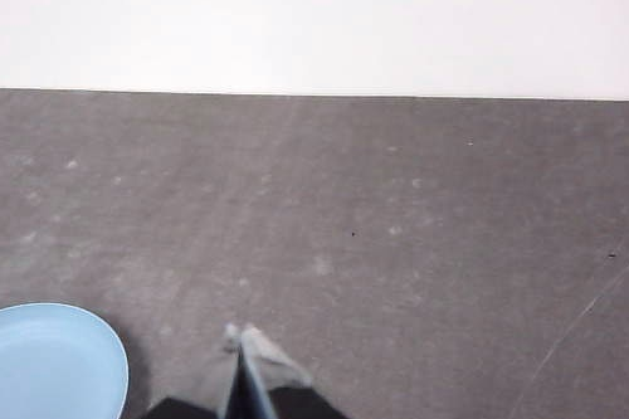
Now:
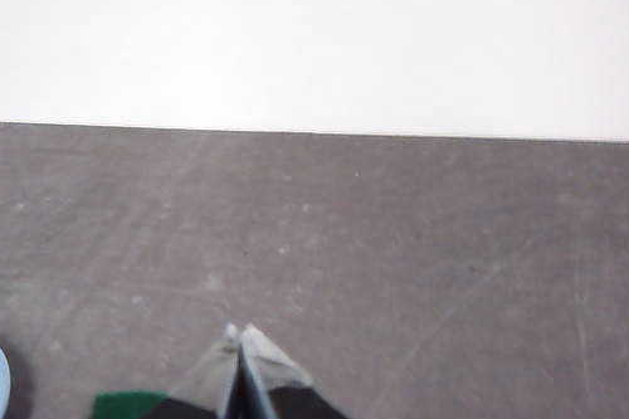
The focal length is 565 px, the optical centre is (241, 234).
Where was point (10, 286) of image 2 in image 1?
[115, 264]
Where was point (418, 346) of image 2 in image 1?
[557, 344]
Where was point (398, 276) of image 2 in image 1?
[527, 262]
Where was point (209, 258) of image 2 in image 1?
[315, 239]
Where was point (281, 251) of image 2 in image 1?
[392, 231]
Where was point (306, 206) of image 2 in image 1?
[416, 181]
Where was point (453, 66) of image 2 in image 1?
[585, 20]
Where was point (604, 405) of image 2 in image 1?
out of view
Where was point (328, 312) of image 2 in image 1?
[451, 302]
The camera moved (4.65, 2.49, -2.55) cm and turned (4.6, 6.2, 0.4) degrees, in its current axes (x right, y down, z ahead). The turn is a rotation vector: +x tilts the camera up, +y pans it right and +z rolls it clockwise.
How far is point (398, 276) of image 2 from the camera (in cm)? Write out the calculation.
Same point in image 1: (527, 262)
Lens distortion: small
Corrected for the turn = (527, 262) rotated by (-4.6, -6.2, -0.4) degrees = (456, 304)
Disparity in x = 456 - 398 = 58 px
Pixels from centre = 456 - 241 = 215 px
Depth = (focal length * move right - pixels from centre * move ahead) / disparity = (565 * 4.65 - 215 * (-2.55)) / 58 = (2627.25 - (-548.25)) / 58 = 3175.5 / 58 = 54.8 cm
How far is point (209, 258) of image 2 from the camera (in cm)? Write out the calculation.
Same point in image 1: (315, 239)
Lens distortion: small
Corrected for the turn = (315, 239) rotated by (-4.6, -6.2, -0.4) degrees = (254, 284)
Disparity in x = 254 - 209 = 45 px
Pixels from centre = 254 - 241 = 13 px
Depth = (focal length * move right - pixels from centre * move ahead) / disparity = (565 * 4.65 - 13 * (-2.55)) / 45 = (2627.25 - (-33.15)) / 45 = 2660.4 / 45 = 59.1 cm
